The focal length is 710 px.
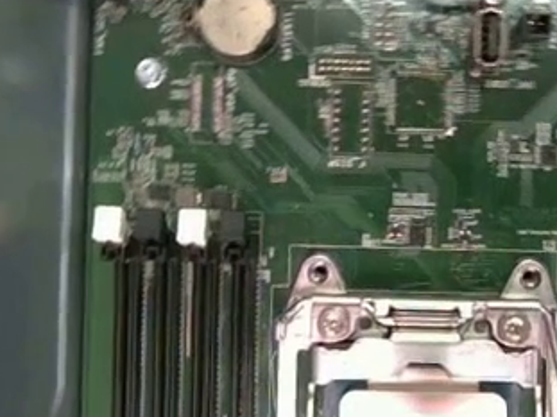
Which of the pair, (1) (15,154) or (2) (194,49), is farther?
(2) (194,49)

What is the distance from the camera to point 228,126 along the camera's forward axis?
0.19 metres

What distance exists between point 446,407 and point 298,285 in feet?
0.16

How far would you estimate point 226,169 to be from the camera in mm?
194

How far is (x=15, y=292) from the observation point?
0.564 feet

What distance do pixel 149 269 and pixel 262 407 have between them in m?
0.05

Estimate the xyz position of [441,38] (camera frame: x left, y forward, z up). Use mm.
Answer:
(-43, 184, 45)

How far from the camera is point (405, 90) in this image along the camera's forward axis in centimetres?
18.5

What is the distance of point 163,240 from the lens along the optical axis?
0.601 feet

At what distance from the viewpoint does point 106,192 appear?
19.9 cm

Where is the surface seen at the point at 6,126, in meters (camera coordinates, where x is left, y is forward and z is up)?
(0.059, 0.166, 0.018)

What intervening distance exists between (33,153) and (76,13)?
0.135 feet

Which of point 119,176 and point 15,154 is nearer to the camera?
point 15,154

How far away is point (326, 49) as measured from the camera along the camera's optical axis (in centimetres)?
18.9

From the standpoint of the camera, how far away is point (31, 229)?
0.18 metres

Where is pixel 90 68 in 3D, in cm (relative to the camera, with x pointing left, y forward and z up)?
(5.0, 19.9, 3.8)

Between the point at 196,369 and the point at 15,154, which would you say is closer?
the point at 15,154

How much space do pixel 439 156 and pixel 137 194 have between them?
0.08 meters

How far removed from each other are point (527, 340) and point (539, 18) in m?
0.08

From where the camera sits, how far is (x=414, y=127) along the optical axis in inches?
7.29
